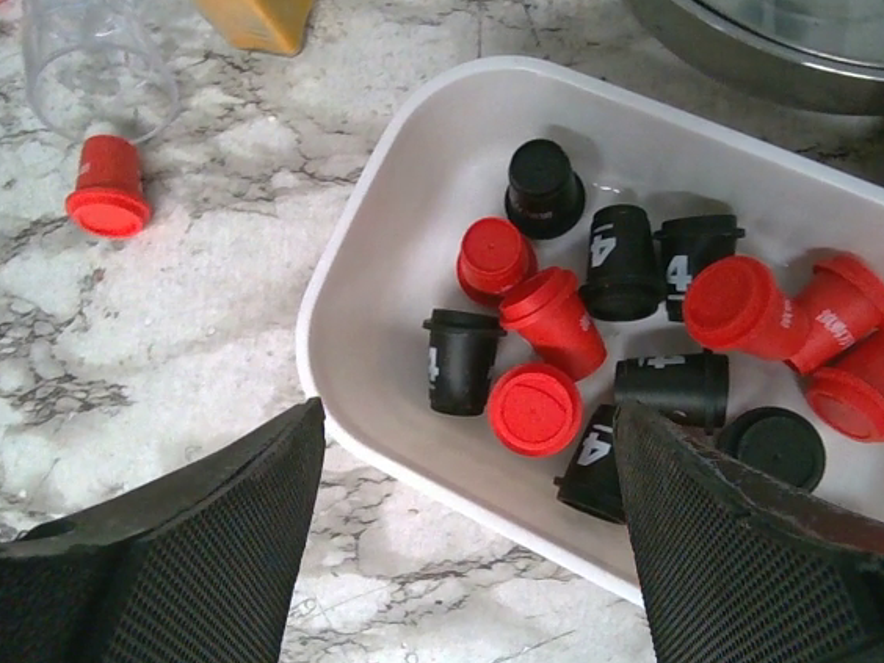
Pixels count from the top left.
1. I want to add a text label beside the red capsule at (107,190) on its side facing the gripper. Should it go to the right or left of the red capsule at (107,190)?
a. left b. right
b. right
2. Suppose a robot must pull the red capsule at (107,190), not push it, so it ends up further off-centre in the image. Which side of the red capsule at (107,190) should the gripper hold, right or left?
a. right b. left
b. left
